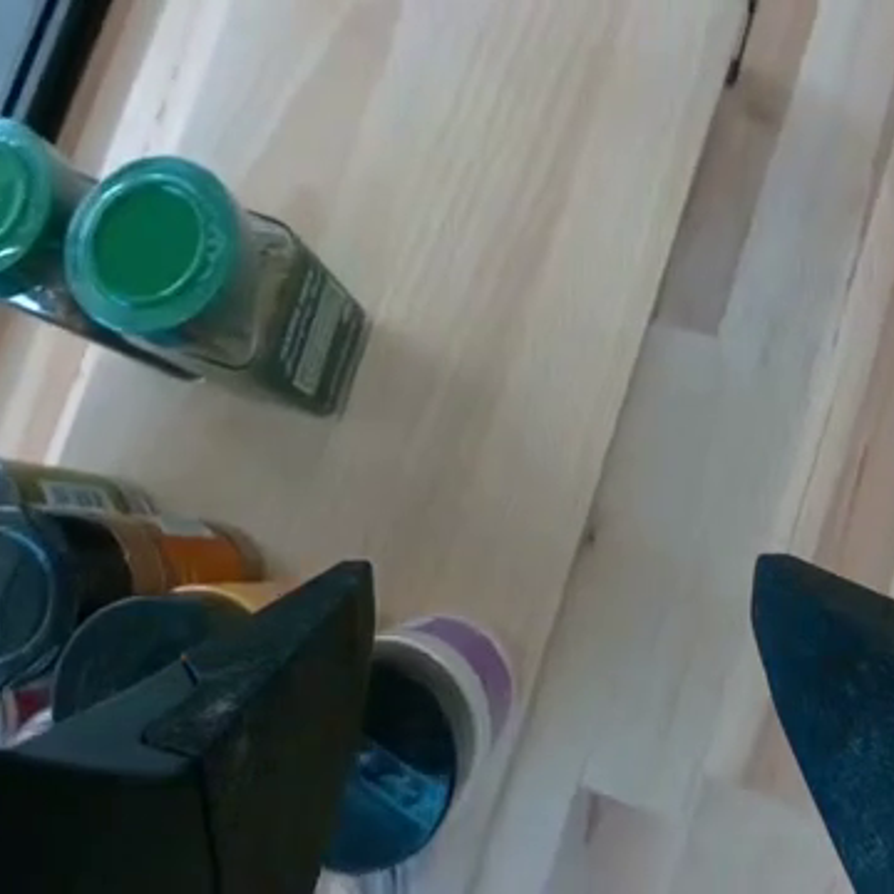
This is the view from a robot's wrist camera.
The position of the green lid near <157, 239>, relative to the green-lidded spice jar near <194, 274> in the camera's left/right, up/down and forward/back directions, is 1.0 cm to the left, 0.9 cm up and 0.3 cm forward.
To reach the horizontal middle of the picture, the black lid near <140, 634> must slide right.
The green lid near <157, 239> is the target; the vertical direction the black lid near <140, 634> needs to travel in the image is up.
